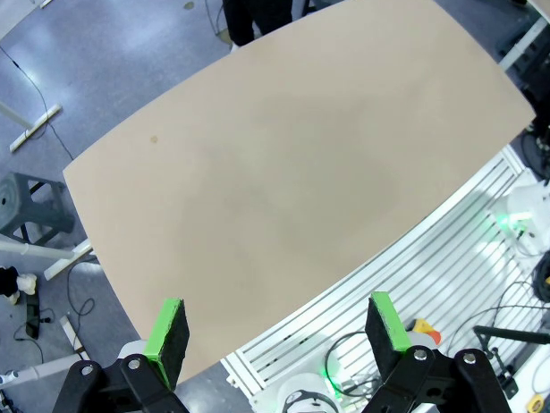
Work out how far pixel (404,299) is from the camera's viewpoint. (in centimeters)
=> 75 centimeters.
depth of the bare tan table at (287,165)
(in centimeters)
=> 69 centimeters.
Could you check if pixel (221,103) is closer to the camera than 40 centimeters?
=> No.
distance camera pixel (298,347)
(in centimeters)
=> 74 centimeters.
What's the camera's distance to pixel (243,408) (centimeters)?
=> 135 centimeters.
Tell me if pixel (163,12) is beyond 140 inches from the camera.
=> No.
